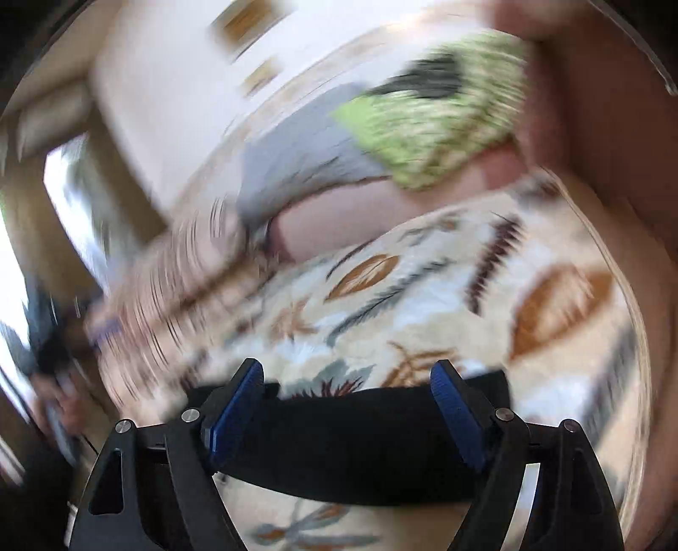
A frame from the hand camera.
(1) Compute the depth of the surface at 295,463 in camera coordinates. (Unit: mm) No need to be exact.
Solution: 224 millimetres
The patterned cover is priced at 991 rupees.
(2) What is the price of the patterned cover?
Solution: 991 rupees
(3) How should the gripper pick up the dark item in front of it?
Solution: Close the fingers gently on a fold or edge of it and lift slowly so that it doesn't slip.
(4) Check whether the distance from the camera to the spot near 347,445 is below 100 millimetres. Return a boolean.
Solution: false
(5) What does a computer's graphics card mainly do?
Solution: It mainly processes and renders the images shown on a screen.
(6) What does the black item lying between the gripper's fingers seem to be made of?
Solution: It seems to be made of fabric.
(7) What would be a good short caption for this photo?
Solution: Gripper reaching over a leaf-patterned cover
